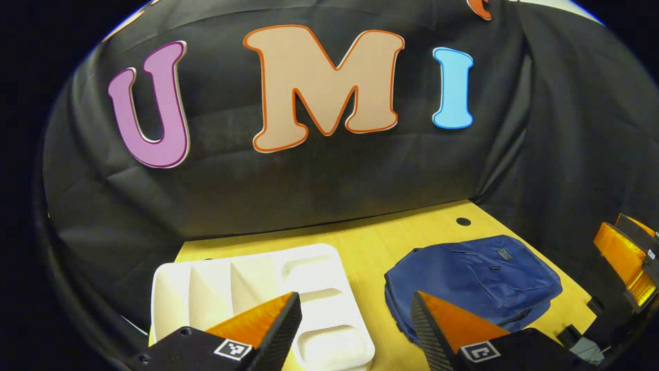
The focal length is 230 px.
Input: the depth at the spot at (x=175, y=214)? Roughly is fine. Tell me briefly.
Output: 526 mm, roughly.
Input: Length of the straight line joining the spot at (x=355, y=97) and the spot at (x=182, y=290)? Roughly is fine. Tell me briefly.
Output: Roughly 559 mm in a straight line.
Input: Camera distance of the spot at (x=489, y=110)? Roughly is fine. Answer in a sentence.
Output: The depth is 520 mm.
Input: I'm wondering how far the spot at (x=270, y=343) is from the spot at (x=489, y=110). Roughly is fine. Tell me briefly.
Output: About 770 mm.
